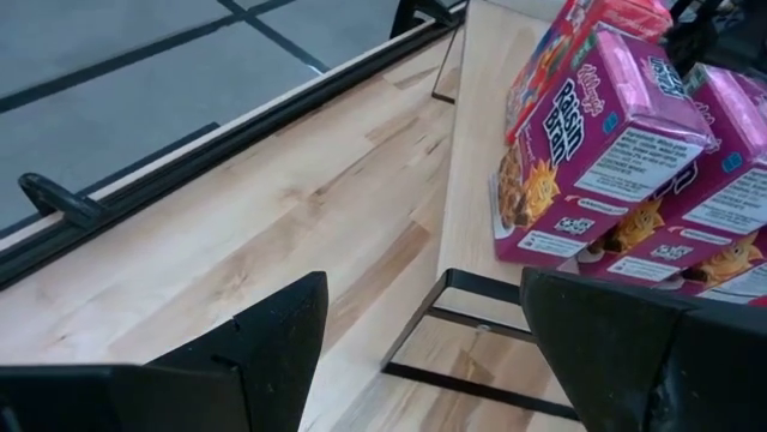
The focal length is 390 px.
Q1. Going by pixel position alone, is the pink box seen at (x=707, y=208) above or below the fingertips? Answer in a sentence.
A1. In the image, the pink box seen at (x=707, y=208) is above the fingertips.

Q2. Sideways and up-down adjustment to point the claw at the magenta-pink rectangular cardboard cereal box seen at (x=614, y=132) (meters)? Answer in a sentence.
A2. The horizontal and vertical correction to target the magenta-pink rectangular cardboard cereal box seen at (x=614, y=132) is 0.086 metres right and 0.034 metres up.

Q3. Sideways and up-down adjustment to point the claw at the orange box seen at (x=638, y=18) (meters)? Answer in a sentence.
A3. The horizontal and vertical correction to target the orange box seen at (x=638, y=18) is 0.125 metres right and 0.086 metres up.

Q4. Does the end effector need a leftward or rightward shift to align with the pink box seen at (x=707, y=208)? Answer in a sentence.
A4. Measured against the claw, the pink box seen at (x=707, y=208) lies right.

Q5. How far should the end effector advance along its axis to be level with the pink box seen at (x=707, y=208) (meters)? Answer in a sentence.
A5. Along the gripper's pointing direction, the pink box seen at (x=707, y=208) lies ahead of the fingertips by 0.080 metres.

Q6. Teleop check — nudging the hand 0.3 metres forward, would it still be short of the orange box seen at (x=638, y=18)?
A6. no

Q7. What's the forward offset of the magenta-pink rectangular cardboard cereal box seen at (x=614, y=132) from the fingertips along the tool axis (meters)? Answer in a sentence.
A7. Along the tool axis, the magenta-pink rectangular cardboard cereal box seen at (x=614, y=132) sits beyond the tool tip by 0.070 metres.

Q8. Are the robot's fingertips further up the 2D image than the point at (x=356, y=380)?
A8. Yes.

